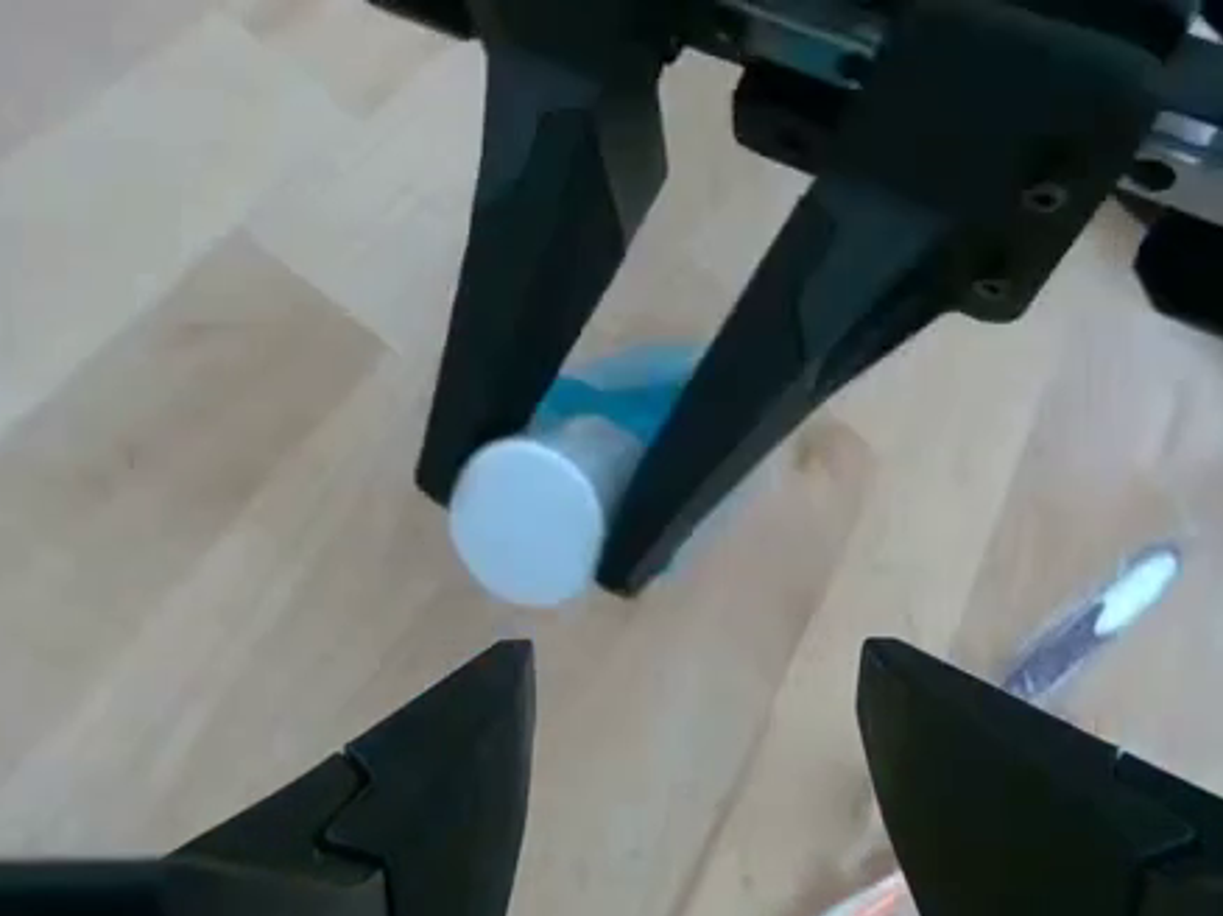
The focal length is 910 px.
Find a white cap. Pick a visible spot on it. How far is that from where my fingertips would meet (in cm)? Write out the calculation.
Where the fingertips would meet: pixel (694, 670), depth ≈ 11.0 cm
White cap: pixel (537, 487), depth ≈ 11.3 cm
Ahead = object depth - fingertip depth = 11.3 - 11.0 = 0.3 cm
Right of the fingertips ≈ -1.9 cm
Down from the fingertips ≈ -2.2 cm
Straight-line distance = √(ahead² + right² + down²) = √(0.3² + (-1.9)² + (-2.2)²) = 2.9 cm
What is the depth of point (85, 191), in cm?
21.3
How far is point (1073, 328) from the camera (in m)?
0.358
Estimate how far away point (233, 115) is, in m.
0.235
